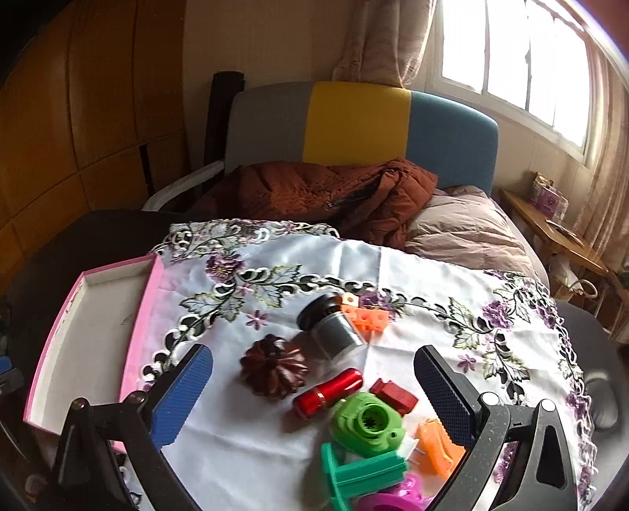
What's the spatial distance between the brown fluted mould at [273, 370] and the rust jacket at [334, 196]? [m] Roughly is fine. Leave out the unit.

0.52

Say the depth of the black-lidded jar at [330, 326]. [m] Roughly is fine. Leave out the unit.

0.23

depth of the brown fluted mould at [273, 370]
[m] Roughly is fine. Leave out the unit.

0.20

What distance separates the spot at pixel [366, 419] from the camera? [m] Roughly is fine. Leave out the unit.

0.17

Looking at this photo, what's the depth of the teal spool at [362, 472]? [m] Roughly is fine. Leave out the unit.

0.13

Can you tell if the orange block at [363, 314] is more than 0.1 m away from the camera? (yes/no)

yes

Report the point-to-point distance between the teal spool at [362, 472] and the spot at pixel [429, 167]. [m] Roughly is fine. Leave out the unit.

0.89

